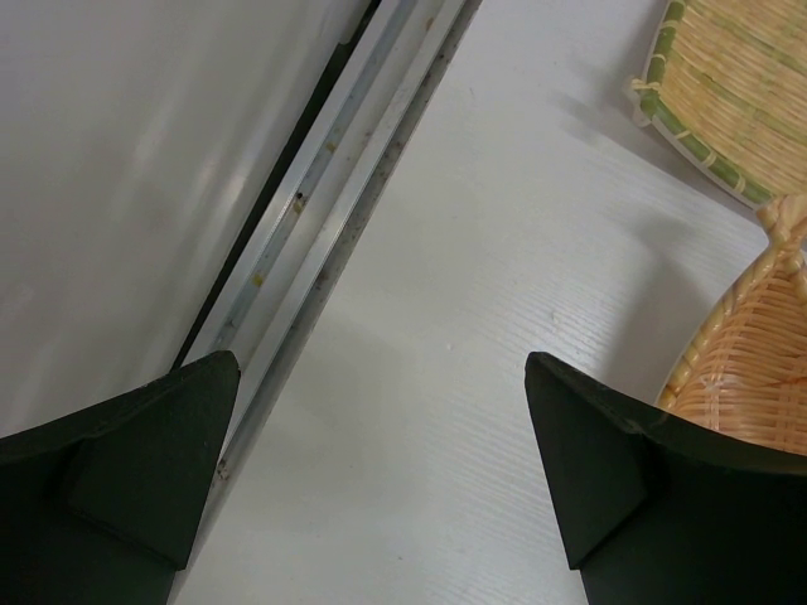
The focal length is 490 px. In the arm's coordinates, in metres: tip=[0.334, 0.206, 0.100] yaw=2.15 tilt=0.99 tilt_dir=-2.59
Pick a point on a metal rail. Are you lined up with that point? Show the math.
Metal rail: at (329, 240)
Where the gripper would land if lowered straight down: (386, 362)
Gap right in the picture ~ -0.030 m
Gap up in the picture ~ 0.064 m
Picture right, in the arm's axes = (cos(yaw), sin(yaw)) = (cos(2.15), sin(2.15)) = (-0.547, 0.837)
Picture up, in the arm's axes = (-sin(yaw), cos(yaw)) = (-0.837, -0.547)
Move = gap right * picture right + gap up * picture up = -0.030 * (-0.547, 0.837) + 0.064 * (-0.837, -0.547) = (-0.037, -0.060) m
New position = tip + move = (0.334, 0.206) + (-0.037, -0.060) = (0.297, 0.146) m
Length of the move = sqrt((-0.037)**2 + (-0.060)**2) = 0.070 m
Lined up (within 0.02 m)? 0.070 >= 0.02, so no
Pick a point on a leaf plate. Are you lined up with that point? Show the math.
Leaf plate: at (757, 367)
Where the gripper would land if lowered straight down: (386, 362)
Gap right in the picture ~ 0.173 m
Gap up in the picture ~ -0.004 m
Picture right, in the arm's axes = (cos(yaw), sin(yaw)) = (cos(2.15), sin(2.15)) = (-0.547, 0.837)
Picture up, in the arm's axes = (-sin(yaw), cos(yaw)) = (-0.837, -0.547)
Move = gap right * picture right + gap up * picture up = 0.173 * (-0.547, 0.837) + (-0.004) * (-0.837, -0.547) = (-0.091, 0.147) m
New position = tip + move = (0.334, 0.206) + (-0.091, 0.147) = (0.243, 0.353) m
Length of the move = sqrt((-0.091)**2 + 0.147**2) = 0.173 m
Lined up (within 0.02 m)? 0.173 >= 0.02, so no
